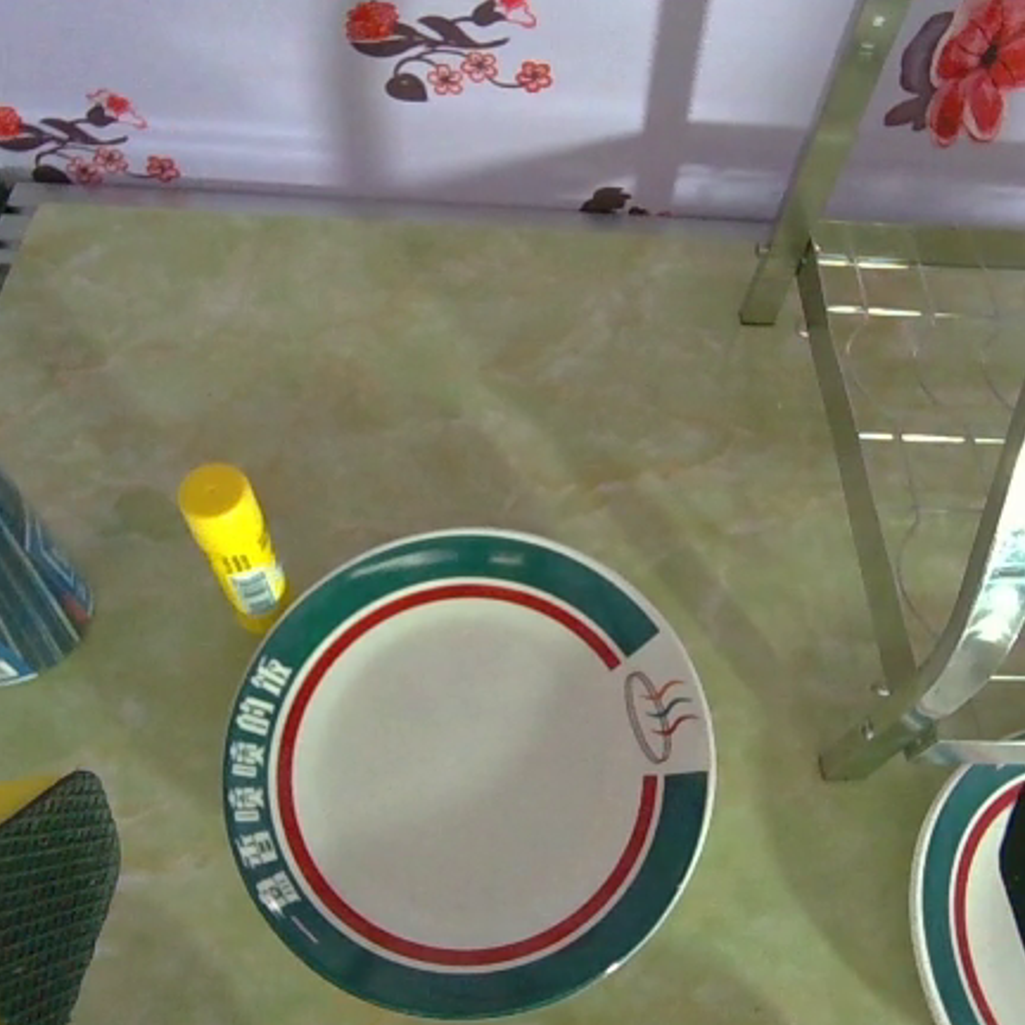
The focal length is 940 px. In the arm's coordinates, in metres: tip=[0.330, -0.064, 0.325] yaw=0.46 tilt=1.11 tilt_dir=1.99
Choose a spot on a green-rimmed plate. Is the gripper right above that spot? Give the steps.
Green-rimmed plate: pixel (468, 774)
Where the gripper would land: (496, 1009)
Gap right in the image ~ -0.016 m
Gap up in the image ~ 0.088 m
Image right, in the arm's axes = (cos(yaw), sin(yaw)) = (cos(0.46), sin(0.46)) = (0.896, 0.444)
Image up, in the arm's axes = (-sin(yaw), cos(yaw)) = (-0.444, 0.896)
Move = gap right * image right + gap up * image up = -0.016 * (0.896, 0.444) + 0.088 * (-0.444, 0.896) = (-0.053, 0.072) m
Goal = tip + move = (0.330, -0.064) + (-0.053, 0.072) = (0.277, 0.008) m
Distance to move = sqrt((-0.053)**2 + 0.072**2) = 0.089 m
Lined up (within 0.02 m)? 0.089 >= 0.02, so no
